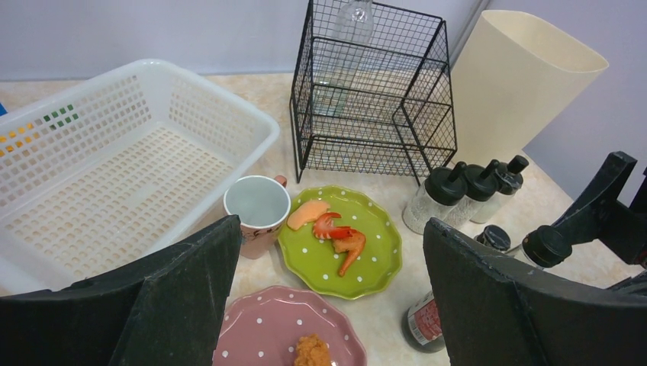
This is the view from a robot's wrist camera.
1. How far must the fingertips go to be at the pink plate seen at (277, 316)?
Approx. 12.2 inches
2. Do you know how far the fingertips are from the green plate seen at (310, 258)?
Approx. 13.5 inches
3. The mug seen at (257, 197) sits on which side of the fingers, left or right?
Left
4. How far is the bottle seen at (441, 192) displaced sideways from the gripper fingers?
Right by 6.7 inches
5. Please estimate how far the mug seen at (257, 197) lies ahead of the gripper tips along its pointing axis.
Approx. 7.6 inches
